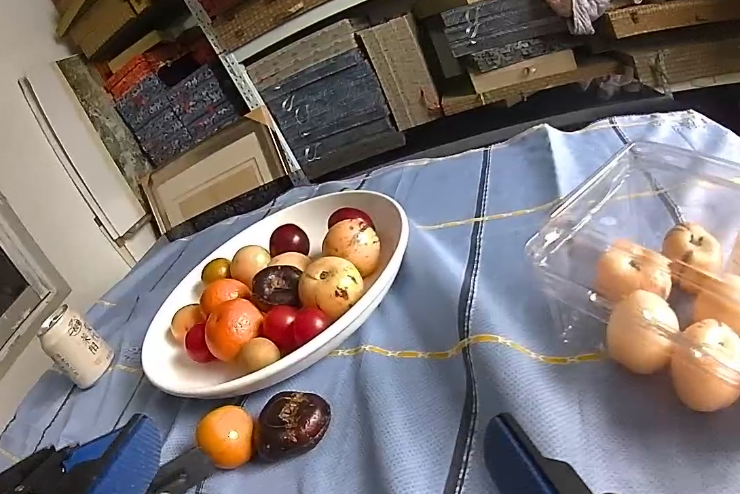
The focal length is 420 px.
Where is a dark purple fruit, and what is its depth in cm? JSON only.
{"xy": [294, 425], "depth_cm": 22.5}
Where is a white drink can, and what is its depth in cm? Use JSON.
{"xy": [78, 347], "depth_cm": 41.3}
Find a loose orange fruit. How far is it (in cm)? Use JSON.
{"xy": [226, 435], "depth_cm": 23.2}
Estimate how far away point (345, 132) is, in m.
1.348
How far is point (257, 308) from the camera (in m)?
0.311
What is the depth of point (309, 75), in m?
1.243
